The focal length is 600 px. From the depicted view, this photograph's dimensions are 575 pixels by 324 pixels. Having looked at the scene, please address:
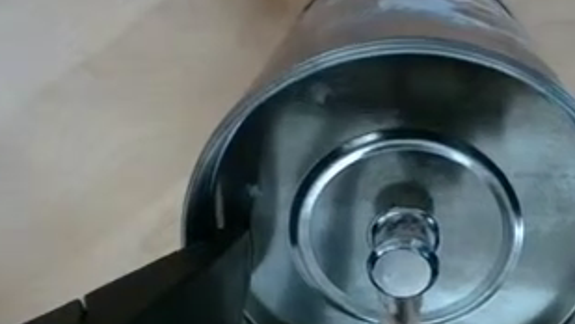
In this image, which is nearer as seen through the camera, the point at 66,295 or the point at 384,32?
the point at 384,32

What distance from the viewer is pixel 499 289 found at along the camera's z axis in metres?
0.11

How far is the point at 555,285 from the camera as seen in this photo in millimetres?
113

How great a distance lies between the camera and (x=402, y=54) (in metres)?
0.10

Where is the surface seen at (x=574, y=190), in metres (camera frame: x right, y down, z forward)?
(0.052, 0.005, 0.103)

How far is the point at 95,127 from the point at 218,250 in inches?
4.18

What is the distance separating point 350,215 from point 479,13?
50 millimetres

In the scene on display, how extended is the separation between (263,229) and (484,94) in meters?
0.05

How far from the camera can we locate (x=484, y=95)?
0.321ft

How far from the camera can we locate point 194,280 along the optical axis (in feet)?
0.29

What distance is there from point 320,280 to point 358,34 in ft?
0.15

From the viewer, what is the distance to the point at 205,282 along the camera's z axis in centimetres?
9.1

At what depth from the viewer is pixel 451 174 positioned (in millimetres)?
103

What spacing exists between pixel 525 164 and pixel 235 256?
2.07 inches

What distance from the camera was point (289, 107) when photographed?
0.10m

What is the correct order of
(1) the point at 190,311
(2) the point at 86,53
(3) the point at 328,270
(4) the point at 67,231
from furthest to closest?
(4) the point at 67,231
(2) the point at 86,53
(3) the point at 328,270
(1) the point at 190,311

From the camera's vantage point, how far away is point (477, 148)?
0.10 meters

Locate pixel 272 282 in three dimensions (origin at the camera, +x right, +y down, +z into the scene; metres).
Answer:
(-0.002, 0.023, 0.120)

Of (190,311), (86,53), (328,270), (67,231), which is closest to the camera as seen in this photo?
(190,311)

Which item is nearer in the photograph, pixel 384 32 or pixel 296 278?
pixel 384 32

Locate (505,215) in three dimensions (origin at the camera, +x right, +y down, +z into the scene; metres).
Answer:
(0.039, 0.010, 0.105)

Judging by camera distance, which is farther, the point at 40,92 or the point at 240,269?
the point at 40,92

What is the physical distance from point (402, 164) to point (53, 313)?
0.06m
